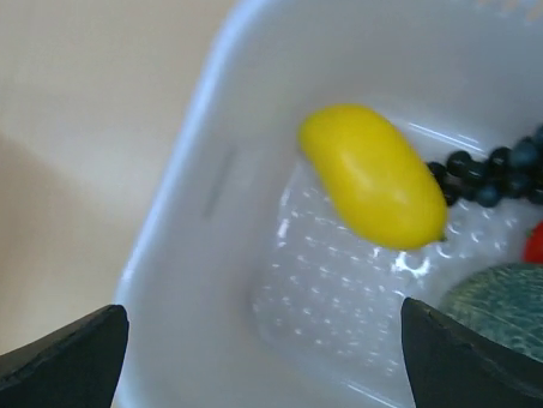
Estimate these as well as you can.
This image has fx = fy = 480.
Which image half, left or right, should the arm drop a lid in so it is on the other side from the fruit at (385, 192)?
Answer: Left.
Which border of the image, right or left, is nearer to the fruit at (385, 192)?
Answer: Right.
